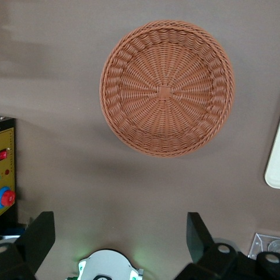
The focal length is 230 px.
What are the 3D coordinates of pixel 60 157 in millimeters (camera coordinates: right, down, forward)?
(-218, 47, 621)

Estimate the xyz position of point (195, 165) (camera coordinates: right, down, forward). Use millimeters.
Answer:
(144, 66, 591)

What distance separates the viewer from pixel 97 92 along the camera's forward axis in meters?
0.57

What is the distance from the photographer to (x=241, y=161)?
0.58 meters

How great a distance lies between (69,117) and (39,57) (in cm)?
16.4

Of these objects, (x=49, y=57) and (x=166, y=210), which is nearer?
(x=49, y=57)

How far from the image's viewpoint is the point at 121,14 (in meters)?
0.52

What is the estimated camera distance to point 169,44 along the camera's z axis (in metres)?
0.51

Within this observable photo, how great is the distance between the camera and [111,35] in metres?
0.53

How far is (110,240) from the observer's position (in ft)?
2.22

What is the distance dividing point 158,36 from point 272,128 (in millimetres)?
348

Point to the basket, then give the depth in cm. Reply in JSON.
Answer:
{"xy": [166, 87], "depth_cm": 52.9}

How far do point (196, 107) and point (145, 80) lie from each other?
135 mm

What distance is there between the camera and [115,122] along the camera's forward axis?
53.3cm

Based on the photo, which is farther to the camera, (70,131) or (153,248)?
(153,248)

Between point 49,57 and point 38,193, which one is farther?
point 38,193

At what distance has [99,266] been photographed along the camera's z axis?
0.62 m

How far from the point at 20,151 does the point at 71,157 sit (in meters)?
0.15
